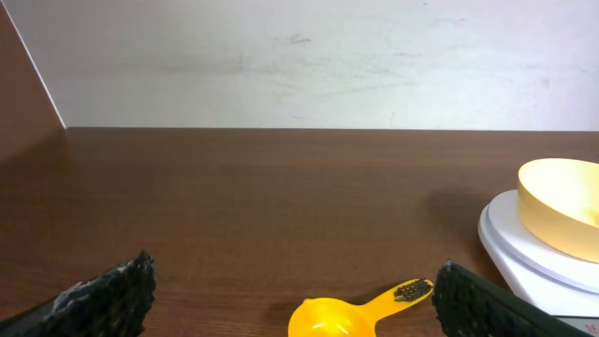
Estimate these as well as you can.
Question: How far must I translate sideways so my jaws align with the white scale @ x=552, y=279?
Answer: right 0.223 meters

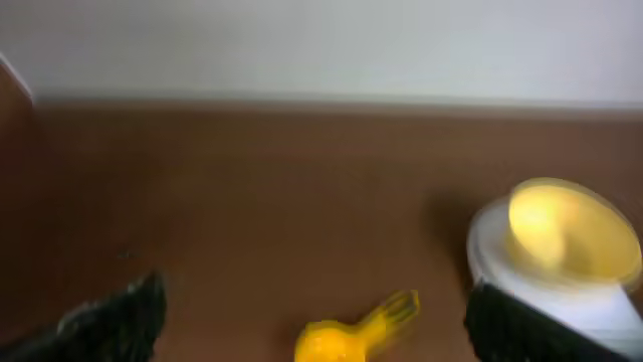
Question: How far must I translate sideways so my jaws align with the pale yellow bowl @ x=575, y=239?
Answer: right 0.288 meters

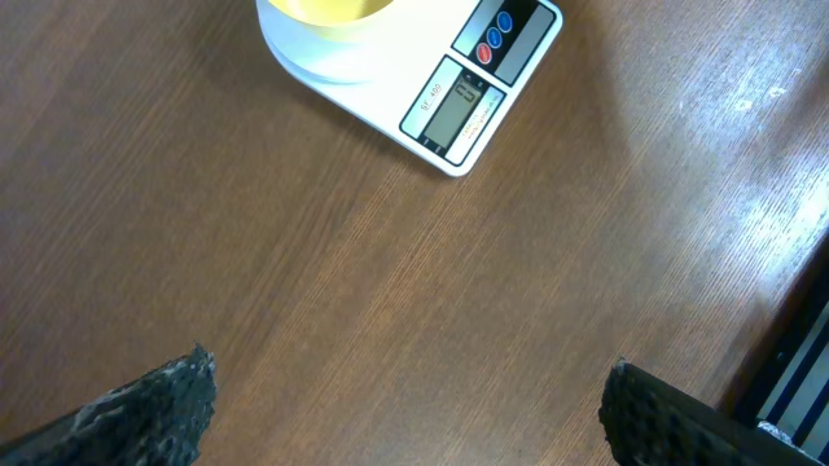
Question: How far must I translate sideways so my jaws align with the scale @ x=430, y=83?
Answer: right 0.012 meters

